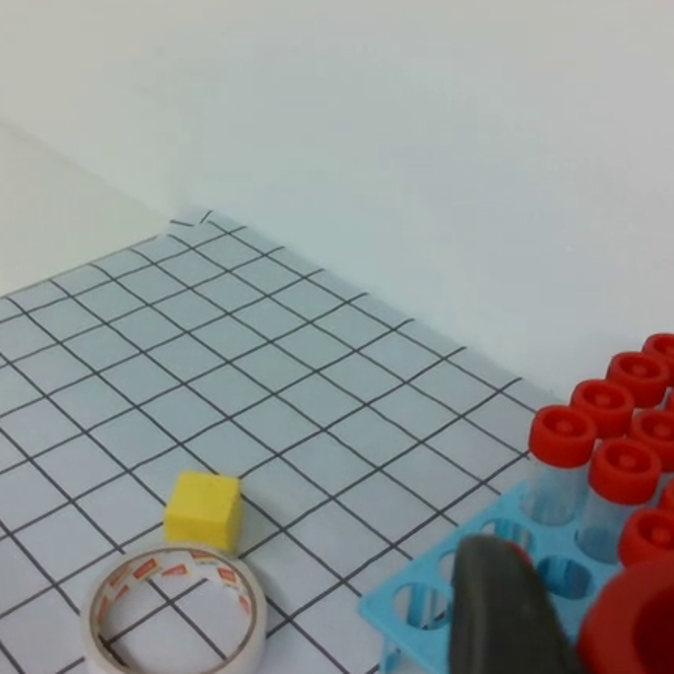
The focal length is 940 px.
1. What is the longest measurement of the red-capped test tube near (562, 432)? Measure in cm. Reply in plain English.
The true length of the red-capped test tube near (562, 432), not its pixel size, is 5.8 centimetres.
2. Estimate the camera's range to the red-capped test tube near (562, 432). Measure in cm. Reply in plain English.
The red-capped test tube near (562, 432) is at a depth of 43.1 centimetres.
